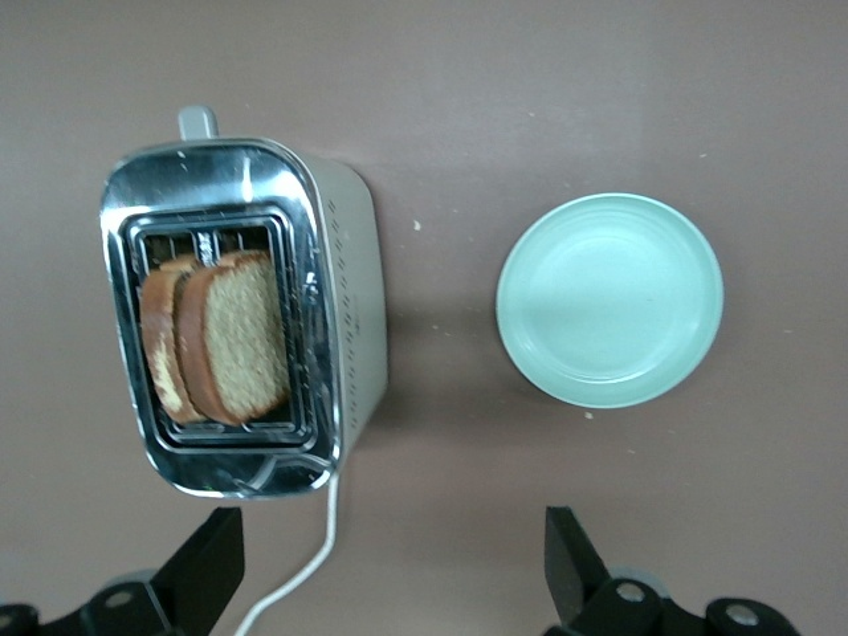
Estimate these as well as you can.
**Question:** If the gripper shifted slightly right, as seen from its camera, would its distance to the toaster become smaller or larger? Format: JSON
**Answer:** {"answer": "larger"}

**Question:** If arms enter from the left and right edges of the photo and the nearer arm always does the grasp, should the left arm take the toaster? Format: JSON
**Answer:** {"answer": "yes"}

